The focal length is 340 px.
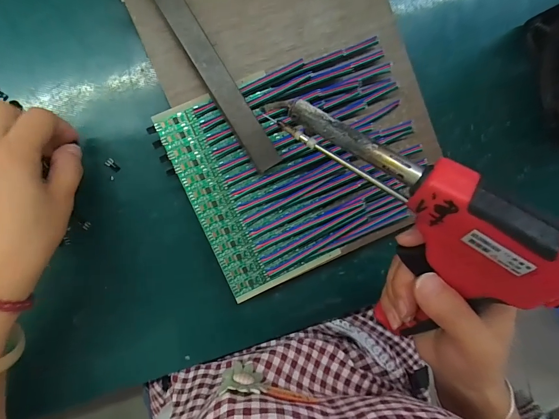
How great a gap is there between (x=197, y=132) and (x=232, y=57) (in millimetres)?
66

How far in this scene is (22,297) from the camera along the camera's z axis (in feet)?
0.638

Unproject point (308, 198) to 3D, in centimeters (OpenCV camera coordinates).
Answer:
(2.3, -0.9, 28.7)

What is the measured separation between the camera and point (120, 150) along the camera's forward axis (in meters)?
0.283

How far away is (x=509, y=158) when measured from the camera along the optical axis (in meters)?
0.367

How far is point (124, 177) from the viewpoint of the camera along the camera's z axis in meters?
0.287

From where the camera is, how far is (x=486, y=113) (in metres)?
0.359

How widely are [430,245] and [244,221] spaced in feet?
0.450

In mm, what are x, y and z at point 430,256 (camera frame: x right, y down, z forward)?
(90, 28, 214)

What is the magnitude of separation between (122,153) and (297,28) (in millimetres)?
180

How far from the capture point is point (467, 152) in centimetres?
35.5

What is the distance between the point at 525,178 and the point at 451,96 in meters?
0.109

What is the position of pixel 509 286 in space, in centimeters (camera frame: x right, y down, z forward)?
(12.3, 4.1, 19.5)

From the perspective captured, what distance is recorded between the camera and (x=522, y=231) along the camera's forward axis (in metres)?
0.173

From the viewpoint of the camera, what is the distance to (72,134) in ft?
0.805

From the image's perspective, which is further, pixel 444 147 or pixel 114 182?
pixel 444 147

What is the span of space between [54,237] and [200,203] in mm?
105

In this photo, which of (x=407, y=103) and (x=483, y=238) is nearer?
(x=483, y=238)

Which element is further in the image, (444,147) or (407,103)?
(444,147)

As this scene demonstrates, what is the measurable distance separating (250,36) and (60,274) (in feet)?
0.839

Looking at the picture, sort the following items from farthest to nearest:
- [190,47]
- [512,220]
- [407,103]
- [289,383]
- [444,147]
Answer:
[444,147], [407,103], [289,383], [190,47], [512,220]

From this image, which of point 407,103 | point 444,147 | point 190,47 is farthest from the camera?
point 444,147

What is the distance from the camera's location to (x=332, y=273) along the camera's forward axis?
33.1 cm
